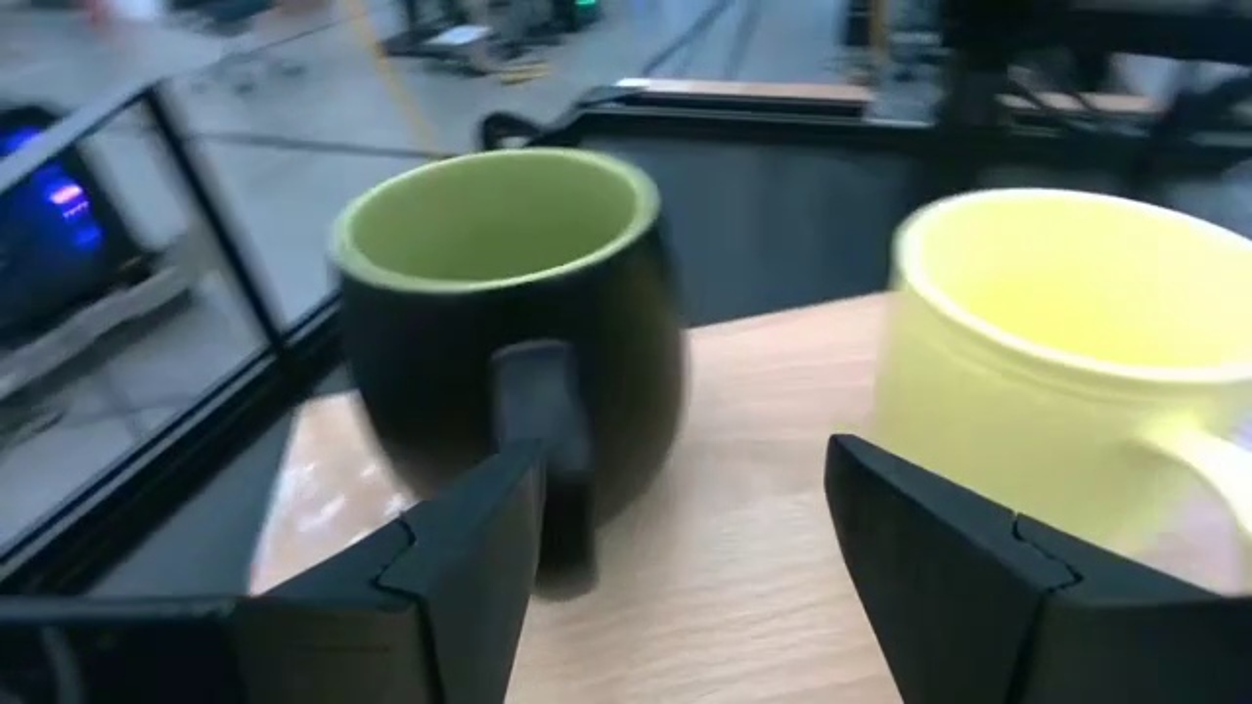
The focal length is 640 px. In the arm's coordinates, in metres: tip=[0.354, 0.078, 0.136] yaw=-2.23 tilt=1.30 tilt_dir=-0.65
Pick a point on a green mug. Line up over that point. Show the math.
Green mug: at (513, 321)
Going straight down, the gripper lands: below the image
Gap right in the image: about -0.036 m
Gap up in the image: about 0.044 m
Image right, in the arm's axes = (cos(yaw), sin(yaw)) = (cos(-2.23), sin(-2.23)) = (-0.612, -0.790)
Image up, in the arm's axes = (-sin(yaw), cos(yaw)) = (0.790, -0.612)
Move = gap right * image right + gap up * image up = -0.036 * (-0.612, -0.790) + 0.044 * (0.790, -0.612) = (0.057, 0.002) m
Goal = tip + move = (0.354, 0.078) + (0.057, 0.002) = (0.411, 0.080) m
Length of the move = sqrt(0.057^2 + 0.002^2) = 0.057 m
Lined up already (within 0.02 m)? 0.057 >= 0.02, so no
